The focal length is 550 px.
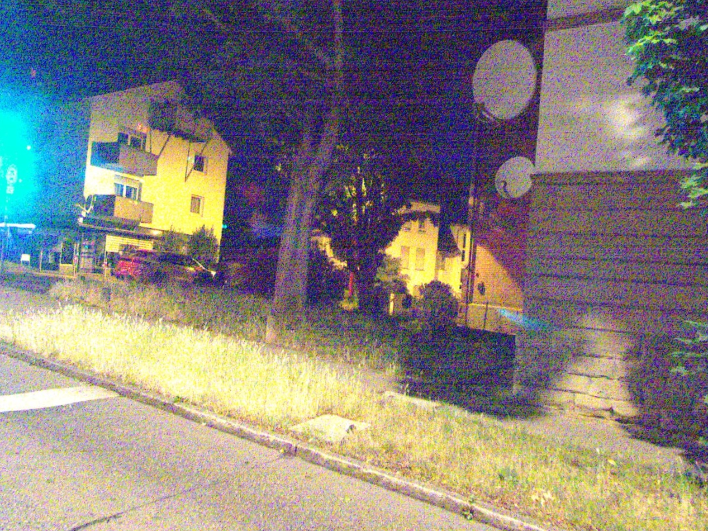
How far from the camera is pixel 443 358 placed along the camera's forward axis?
10239mm

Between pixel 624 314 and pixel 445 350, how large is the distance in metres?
4.39

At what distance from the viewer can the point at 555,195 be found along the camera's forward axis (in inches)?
289

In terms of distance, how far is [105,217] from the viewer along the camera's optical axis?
29.8 meters

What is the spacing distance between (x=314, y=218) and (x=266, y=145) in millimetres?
12382

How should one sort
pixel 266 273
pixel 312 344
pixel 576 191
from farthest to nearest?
pixel 266 273, pixel 312 344, pixel 576 191

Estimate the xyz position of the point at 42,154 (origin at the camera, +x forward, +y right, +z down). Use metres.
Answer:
(30.62, -17.68, -6.06)

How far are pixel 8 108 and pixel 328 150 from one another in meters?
28.8

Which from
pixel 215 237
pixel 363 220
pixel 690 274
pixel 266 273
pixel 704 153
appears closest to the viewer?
pixel 704 153

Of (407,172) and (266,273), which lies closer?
(266,273)

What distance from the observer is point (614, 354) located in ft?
22.4

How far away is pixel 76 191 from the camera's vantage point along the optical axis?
2895cm

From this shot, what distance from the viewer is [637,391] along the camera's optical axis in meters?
6.69

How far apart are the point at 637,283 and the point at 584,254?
0.68m

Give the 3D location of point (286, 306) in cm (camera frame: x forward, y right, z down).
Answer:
(1192, -148, 86)

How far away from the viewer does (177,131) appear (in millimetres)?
32103

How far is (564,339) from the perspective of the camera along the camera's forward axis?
7.10m

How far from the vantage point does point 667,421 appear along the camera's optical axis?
6.52 meters

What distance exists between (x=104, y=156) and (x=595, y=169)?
91.1ft

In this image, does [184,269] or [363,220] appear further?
[363,220]

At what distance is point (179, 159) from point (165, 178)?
1711mm

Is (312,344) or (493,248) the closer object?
(312,344)

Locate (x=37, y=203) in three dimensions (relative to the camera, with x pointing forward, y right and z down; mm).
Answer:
(30596, -18022, -3387)
